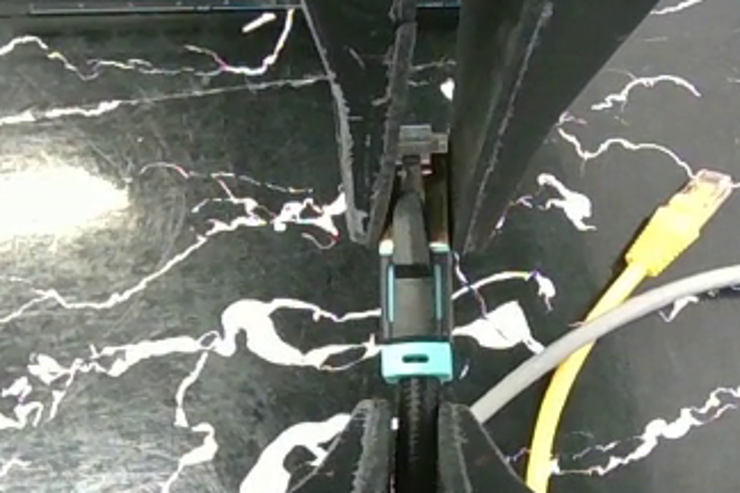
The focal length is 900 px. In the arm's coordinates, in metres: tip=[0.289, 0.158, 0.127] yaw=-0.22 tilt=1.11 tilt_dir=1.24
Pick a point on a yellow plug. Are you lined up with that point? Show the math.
Yellow plug: pixel (674, 224)
Spot straight below the gripper: (411, 425)
Gap right in the picture ≈ 0.108 m
Gap up in the picture ≈ 0.074 m
Picture right, in the arm's axes = (cos(yaw), sin(yaw)) = (cos(-0.22), sin(-0.22)) = (0.976, -0.218)
Picture up, in the arm's axes = (-sin(yaw), cos(yaw)) = (0.218, 0.976)
Move = gap right × picture right + gap up × picture up = 0.108 × (0.976, -0.218) + 0.074 × (0.218, 0.976) = (0.122, 0.049) m
New position = tip + move = (0.289, 0.158) + (0.122, 0.049) = (0.411, 0.207) m
Distance to move = √(0.122² + 0.049²) = 0.131 m
Lined up (within 0.02 m)? 0.131 ≥ 0.02, so no
